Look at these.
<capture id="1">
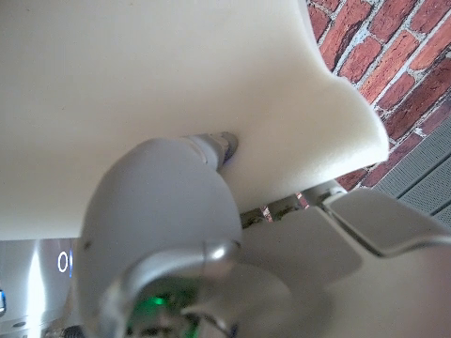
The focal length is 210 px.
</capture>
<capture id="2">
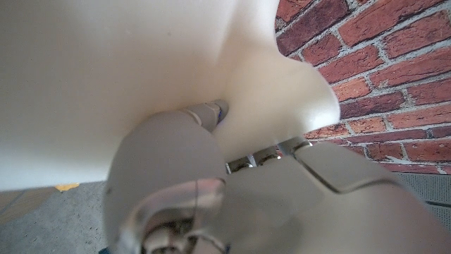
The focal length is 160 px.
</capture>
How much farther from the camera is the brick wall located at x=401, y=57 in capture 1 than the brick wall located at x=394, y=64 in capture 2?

4.9 inches

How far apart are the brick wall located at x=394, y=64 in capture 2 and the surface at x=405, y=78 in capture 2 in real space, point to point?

1.7 inches

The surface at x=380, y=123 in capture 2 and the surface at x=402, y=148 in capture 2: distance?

4.6 inches

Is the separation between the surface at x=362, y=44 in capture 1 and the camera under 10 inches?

No

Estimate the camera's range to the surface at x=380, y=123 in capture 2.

18.3 inches

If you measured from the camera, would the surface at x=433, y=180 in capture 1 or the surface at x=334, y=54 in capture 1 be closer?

The surface at x=334, y=54 in capture 1

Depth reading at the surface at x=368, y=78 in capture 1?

19.5 inches

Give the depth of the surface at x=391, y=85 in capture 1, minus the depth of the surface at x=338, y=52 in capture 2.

4.8 inches

